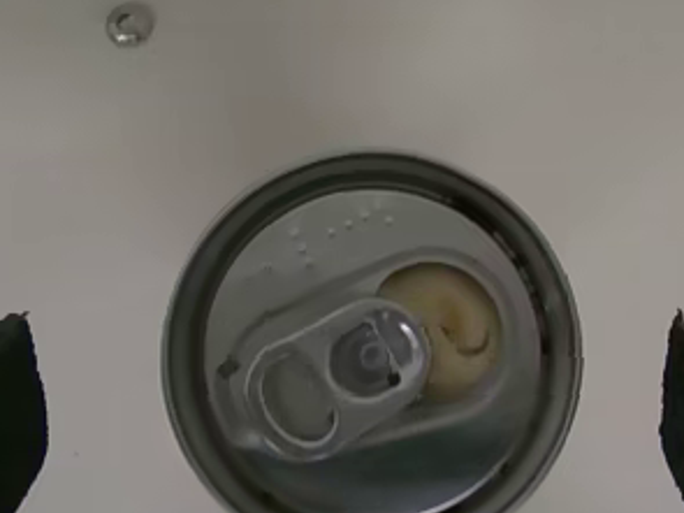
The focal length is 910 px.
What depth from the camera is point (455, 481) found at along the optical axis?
0.118 m

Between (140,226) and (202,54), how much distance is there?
0.178 ft

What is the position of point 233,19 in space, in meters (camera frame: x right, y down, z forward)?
(-0.032, -0.071, 0.278)

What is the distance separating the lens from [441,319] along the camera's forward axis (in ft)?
0.389

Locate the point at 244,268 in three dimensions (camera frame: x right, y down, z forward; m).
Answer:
(-0.012, 0.002, 0.120)

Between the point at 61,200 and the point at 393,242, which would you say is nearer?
the point at 393,242

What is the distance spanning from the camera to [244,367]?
11.9cm

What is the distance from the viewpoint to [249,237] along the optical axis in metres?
0.121

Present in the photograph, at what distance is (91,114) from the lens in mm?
277

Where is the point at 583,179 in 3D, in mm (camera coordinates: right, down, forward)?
(73, -23, 271)

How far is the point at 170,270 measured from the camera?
27.3 centimetres

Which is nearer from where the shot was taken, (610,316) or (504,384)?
(504,384)

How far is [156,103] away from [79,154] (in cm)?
2.7

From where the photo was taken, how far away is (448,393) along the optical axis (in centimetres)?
11.8

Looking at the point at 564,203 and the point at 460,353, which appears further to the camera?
the point at 564,203

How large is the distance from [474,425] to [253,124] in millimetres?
174

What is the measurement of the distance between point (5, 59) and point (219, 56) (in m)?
0.063

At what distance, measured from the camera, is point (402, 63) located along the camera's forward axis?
0.275 meters

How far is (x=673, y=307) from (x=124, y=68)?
0.179 meters

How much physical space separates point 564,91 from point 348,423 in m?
0.184

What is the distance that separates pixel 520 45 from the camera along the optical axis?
275mm
